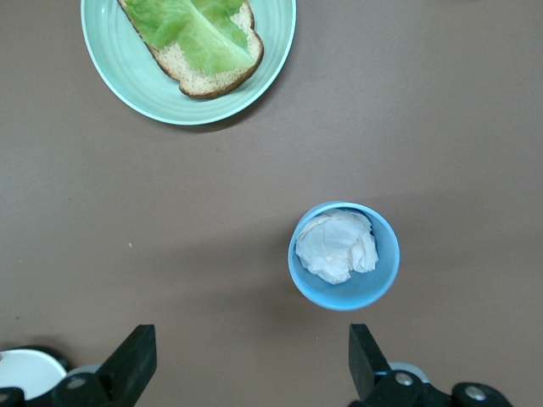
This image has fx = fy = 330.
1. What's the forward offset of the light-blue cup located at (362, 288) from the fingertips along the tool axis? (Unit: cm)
Approx. 9.6cm.
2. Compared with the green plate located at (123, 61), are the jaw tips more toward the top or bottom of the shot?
The jaw tips are nearer the bottom of the shot than the green plate located at (123, 61).
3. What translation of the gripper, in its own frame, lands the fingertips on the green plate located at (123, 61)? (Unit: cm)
You'd move 13.8cm to the left, 19.1cm up and 17.3cm forward.
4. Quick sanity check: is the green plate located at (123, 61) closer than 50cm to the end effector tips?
Yes
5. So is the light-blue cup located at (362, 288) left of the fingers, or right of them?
Should be right.
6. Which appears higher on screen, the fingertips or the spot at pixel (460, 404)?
The fingertips are higher in the shot.
